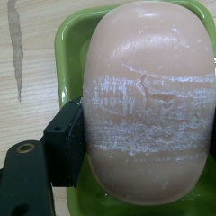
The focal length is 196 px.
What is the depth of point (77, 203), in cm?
11.1
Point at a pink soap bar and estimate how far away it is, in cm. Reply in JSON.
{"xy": [149, 100], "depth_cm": 6.9}
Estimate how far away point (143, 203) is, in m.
0.08
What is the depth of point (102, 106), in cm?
7.2
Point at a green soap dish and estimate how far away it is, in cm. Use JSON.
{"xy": [66, 68], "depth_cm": 11.7}
